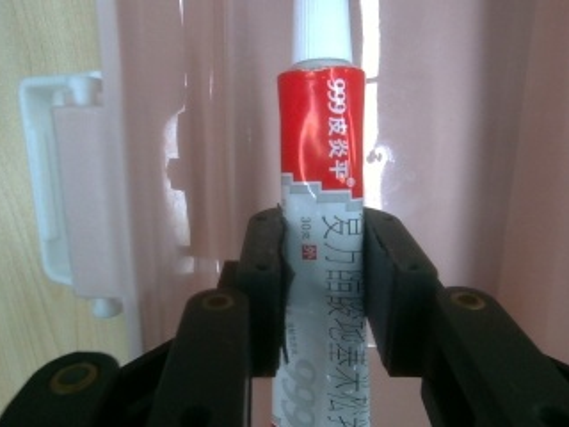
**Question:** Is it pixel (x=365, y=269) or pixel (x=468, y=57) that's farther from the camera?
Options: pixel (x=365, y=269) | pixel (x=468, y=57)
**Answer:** pixel (x=468, y=57)

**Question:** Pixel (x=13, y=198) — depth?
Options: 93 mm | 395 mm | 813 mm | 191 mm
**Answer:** 191 mm

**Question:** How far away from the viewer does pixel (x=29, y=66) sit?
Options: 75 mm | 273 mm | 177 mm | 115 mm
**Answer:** 177 mm

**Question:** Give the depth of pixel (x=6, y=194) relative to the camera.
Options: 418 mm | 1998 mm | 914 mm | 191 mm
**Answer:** 191 mm

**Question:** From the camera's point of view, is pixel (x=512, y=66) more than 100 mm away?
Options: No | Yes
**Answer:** Yes

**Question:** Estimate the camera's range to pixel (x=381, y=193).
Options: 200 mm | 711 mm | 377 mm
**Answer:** 200 mm

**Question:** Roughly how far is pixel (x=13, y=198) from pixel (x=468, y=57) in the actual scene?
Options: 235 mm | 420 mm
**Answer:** 235 mm

